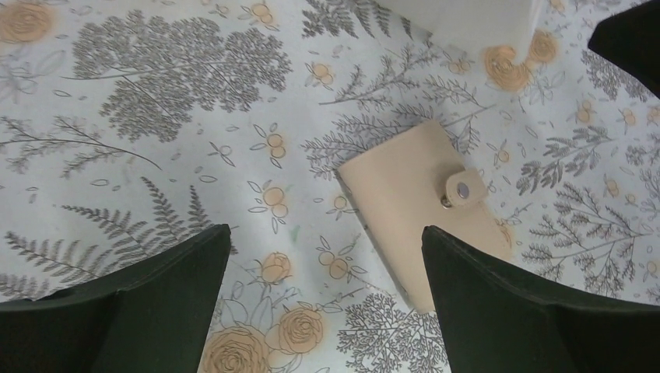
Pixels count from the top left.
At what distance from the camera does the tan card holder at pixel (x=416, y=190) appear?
~21.4 cm
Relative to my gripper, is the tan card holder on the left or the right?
right
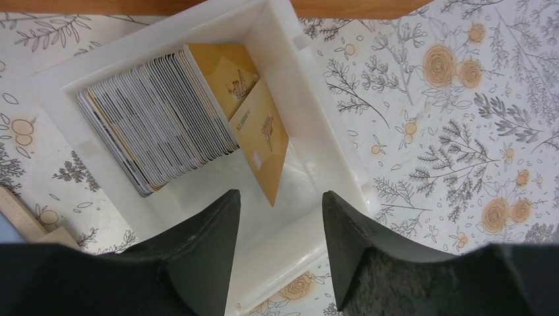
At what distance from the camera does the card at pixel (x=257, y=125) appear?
~16.8 cm
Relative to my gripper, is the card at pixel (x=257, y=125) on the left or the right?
left
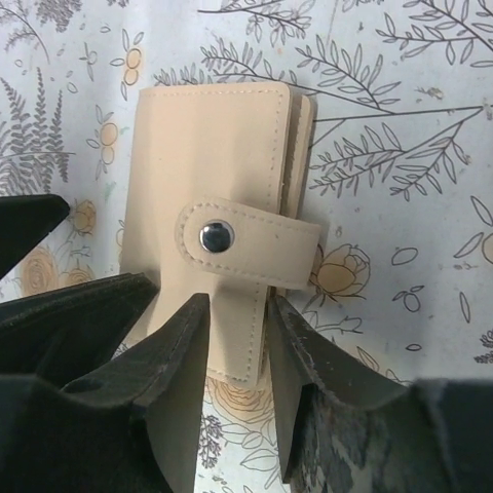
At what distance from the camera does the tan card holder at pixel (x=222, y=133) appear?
~15.5 cm
